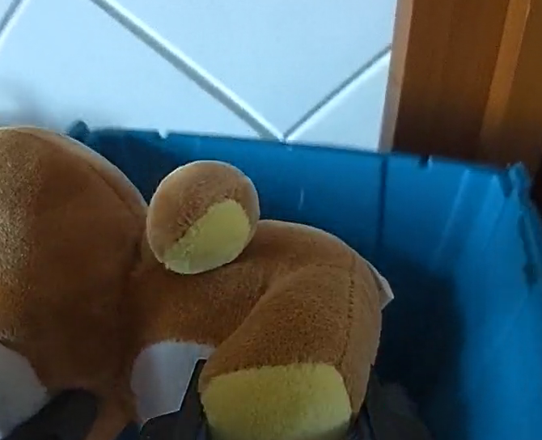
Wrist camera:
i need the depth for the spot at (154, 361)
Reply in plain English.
The spot at (154, 361) sits about 12.9cm away.
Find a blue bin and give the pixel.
(463, 227)
